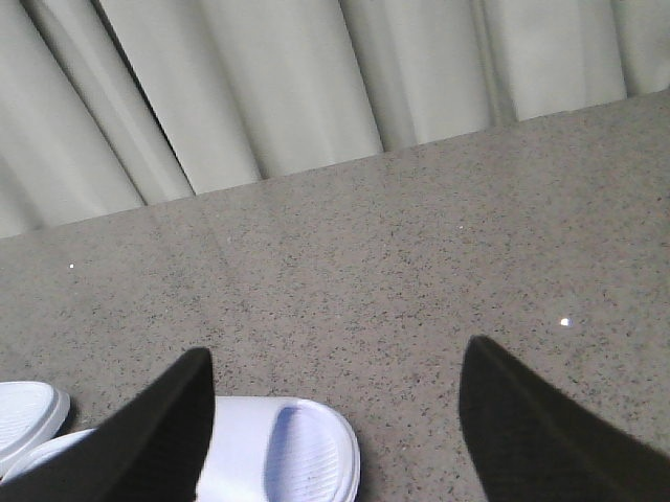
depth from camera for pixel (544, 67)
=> 59.2 centimeters
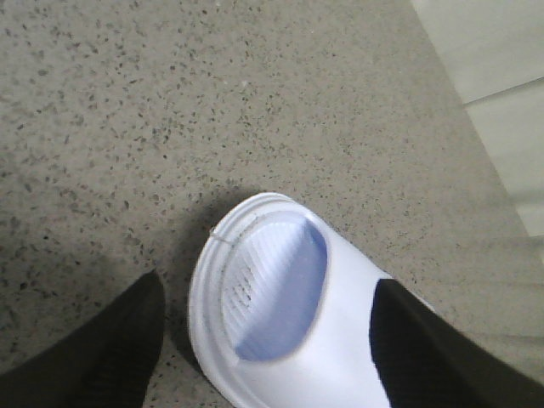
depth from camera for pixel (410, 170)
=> 36.1 centimeters
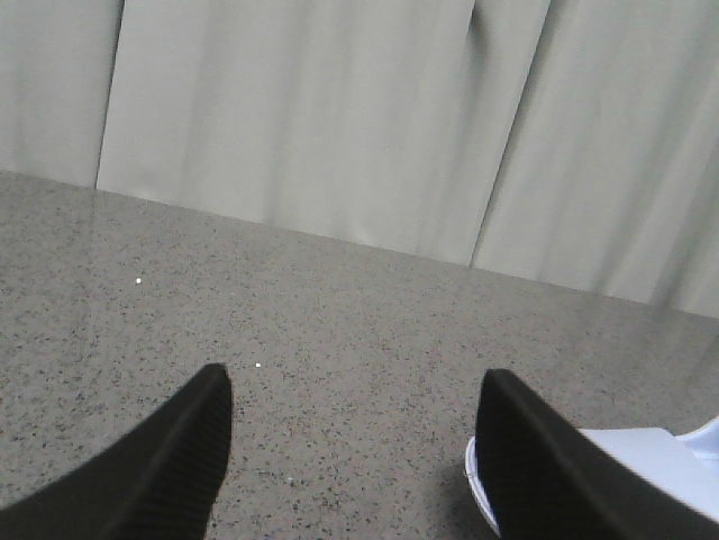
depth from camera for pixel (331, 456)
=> 30.9 centimeters
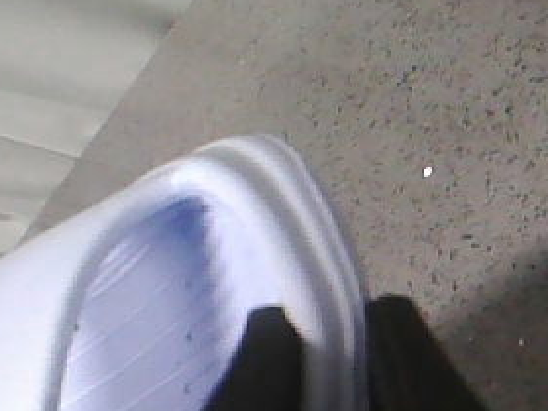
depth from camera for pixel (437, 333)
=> 36.7 centimeters
